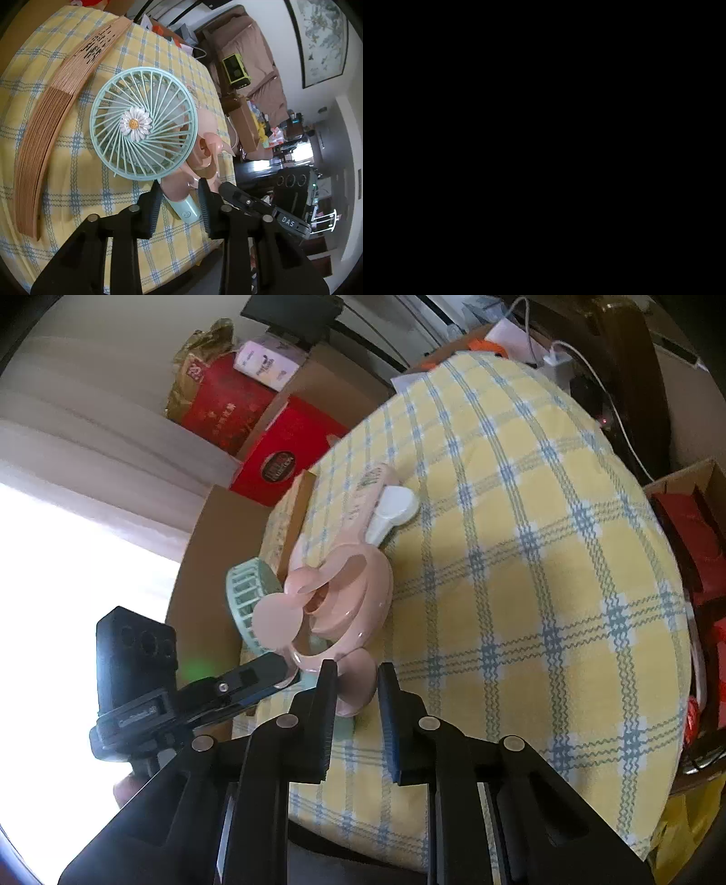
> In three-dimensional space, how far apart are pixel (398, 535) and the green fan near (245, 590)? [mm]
roughly 118mm
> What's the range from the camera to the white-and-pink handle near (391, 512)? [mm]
roughly 191mm
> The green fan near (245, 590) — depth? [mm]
roughly 187mm
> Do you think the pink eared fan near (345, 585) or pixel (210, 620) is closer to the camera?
the pink eared fan near (345, 585)
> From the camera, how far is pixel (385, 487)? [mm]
roughly 205mm
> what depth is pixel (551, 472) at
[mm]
roughly 119mm
